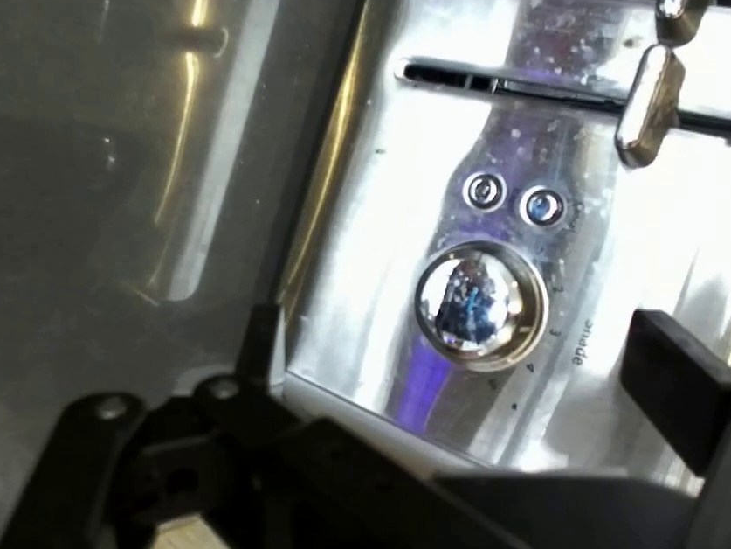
Query: camera to the spot at pixel (110,97) distance pls
Result: Roughly 19.6 cm
Query: camera to the spot at pixel (125,187) distance pls
Result: Roughly 20.9 cm
Query: camera to the spot at pixel (282,536) distance pls
Result: Roughly 9.8 cm
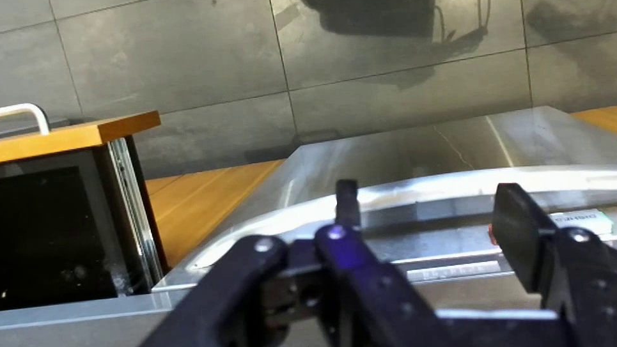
Query: camera to the spot at pixel (561,80) distance pls
Result: Roughly 112.9 cm
Query: camera to the spot at pixel (351,57) distance pls
Result: Roughly 121.8 cm
Query: camera to the spot at pixel (606,247) distance pls
Result: Roughly 11.7 cm
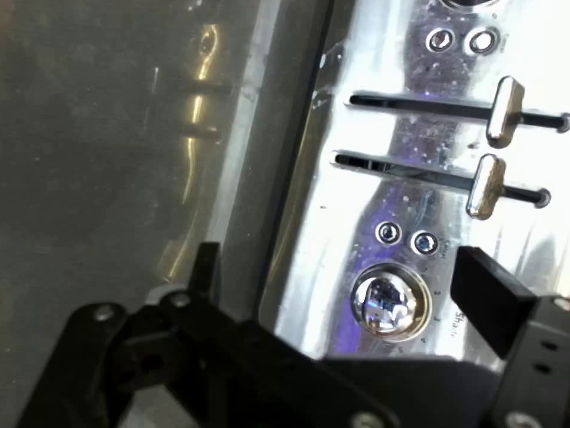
Query: camera to the spot at pixel (9,62) distance pls
Result: Roughly 15.9 cm
Query: camera to the spot at pixel (313,30) distance pls
Result: Roughly 28.8 cm
Query: camera to the spot at pixel (26,131) distance pls
Result: Roughly 17.0 cm
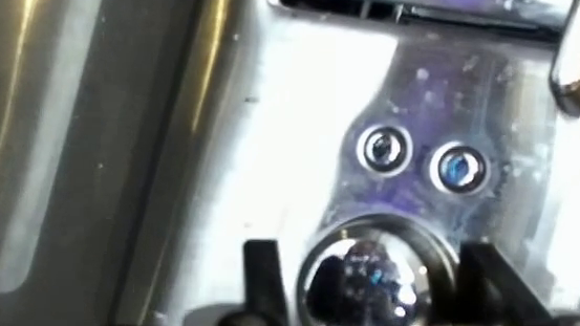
Query: camera to the spot at pixel (224,172) distance pls
Result: Roughly 21.8 cm
Query: camera to the spot at pixel (42,256) distance pls
Result: Roughly 23.1 cm
Query: camera to the spot at pixel (172,111) distance pls
Result: Roughly 23.4 cm
